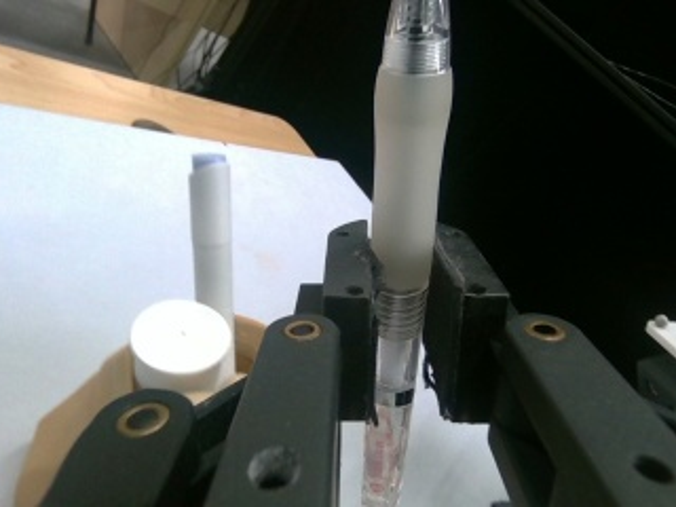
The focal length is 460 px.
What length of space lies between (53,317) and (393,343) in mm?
178

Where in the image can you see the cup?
(72, 434)

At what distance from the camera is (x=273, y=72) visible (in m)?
1.42

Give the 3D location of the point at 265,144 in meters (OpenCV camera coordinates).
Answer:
(-0.084, -0.126, 0.529)

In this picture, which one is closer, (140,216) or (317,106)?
(140,216)

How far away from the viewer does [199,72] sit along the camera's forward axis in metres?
1.67

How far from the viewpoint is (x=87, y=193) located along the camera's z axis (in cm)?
27.4

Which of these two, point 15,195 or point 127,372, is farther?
point 15,195

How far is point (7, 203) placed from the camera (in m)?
0.23

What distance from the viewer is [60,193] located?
0.851 ft

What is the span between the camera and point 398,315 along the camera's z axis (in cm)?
9.8

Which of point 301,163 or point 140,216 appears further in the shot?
point 301,163

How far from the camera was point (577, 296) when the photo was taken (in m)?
1.03

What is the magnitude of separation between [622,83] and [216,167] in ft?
3.50

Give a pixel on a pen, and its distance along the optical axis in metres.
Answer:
[410,201], 0.088 metres

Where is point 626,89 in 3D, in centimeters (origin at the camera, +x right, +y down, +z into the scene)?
(60.0, -34.1, 93.5)

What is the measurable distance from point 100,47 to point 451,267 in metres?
2.13

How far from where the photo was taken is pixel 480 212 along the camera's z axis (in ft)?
3.72

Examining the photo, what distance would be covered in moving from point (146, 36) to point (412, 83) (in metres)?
2.01
